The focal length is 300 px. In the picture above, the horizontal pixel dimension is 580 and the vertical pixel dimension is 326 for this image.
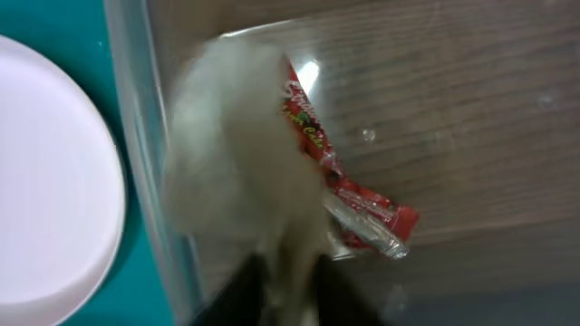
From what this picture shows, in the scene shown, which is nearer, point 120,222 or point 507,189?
point 120,222

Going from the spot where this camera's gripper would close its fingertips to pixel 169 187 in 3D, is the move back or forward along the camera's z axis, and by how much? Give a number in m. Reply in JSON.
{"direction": "forward", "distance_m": 0.088}

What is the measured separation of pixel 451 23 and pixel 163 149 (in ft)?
0.671

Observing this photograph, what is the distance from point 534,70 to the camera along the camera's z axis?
0.196 metres

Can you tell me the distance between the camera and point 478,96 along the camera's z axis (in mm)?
197

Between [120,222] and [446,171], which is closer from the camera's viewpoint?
[120,222]

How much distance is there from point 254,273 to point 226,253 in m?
0.125

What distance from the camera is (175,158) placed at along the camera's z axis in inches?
7.02

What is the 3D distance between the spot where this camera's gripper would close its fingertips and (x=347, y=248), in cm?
11.6

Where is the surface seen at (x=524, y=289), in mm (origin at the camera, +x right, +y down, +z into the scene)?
(168, 90, 206)

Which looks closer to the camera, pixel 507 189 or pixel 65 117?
pixel 65 117

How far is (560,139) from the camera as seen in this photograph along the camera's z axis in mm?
200

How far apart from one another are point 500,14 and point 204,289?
0.269m

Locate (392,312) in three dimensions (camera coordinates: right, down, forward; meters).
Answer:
(0.074, 0.107, 0.206)

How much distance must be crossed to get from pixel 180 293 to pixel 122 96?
0.439 feet

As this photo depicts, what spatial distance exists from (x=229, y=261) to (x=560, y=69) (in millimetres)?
257

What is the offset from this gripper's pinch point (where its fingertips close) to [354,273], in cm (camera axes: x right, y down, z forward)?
(4.7, 4.3, 10.8)

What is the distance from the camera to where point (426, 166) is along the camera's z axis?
0.654 feet

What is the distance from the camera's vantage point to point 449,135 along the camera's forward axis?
0.198 m

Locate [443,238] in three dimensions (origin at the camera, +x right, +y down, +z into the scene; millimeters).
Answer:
(109, 53, 203)

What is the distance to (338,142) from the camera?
196mm

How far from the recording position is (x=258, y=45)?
0.188m

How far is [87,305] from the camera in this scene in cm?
19.9

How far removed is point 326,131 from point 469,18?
4.77 inches

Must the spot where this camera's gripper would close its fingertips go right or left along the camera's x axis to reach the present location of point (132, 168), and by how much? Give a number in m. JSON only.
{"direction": "left", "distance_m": 0.098}
